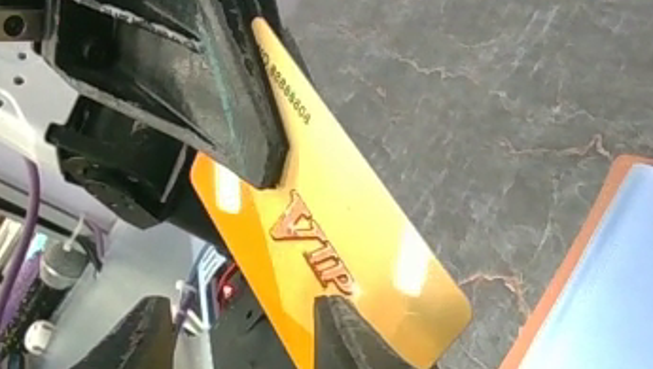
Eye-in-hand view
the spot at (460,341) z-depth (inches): 14
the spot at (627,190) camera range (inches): 12
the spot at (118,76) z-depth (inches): 9
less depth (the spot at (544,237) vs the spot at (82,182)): spot at (544,237)
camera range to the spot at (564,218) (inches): 13
